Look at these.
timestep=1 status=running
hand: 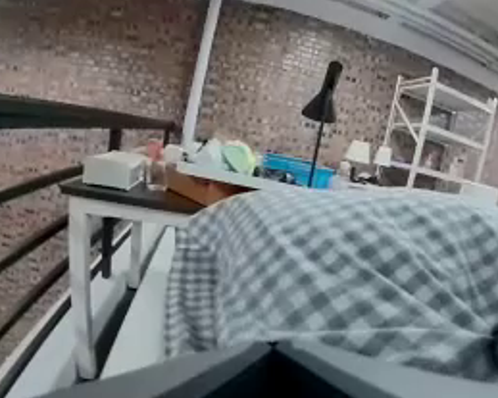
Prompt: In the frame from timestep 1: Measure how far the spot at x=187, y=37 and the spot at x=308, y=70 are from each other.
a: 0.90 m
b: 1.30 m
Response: b

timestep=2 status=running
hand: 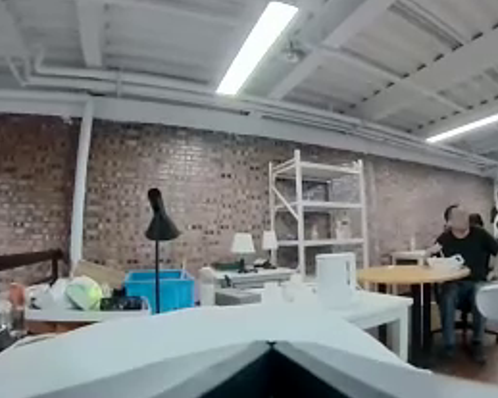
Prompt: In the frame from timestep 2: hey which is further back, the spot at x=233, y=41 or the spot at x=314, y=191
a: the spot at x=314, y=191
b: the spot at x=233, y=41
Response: a

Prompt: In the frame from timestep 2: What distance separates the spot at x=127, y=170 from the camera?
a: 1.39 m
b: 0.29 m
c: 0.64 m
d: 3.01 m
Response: d

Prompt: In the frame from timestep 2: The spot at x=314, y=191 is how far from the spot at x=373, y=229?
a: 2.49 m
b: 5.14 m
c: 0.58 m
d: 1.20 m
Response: d

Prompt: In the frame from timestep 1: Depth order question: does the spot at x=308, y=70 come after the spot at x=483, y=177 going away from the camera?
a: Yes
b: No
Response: b

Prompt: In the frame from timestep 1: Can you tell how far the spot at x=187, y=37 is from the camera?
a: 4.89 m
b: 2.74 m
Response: b

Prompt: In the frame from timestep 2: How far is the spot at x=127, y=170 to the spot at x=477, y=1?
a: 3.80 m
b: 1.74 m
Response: a

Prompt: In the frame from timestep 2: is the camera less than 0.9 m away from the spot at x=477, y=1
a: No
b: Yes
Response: a

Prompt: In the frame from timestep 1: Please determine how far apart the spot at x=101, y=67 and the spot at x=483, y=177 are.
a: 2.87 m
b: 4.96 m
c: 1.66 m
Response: b

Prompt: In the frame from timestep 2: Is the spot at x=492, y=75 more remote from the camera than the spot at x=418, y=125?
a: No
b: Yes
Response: a

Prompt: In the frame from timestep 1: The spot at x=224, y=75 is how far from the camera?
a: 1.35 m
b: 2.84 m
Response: b

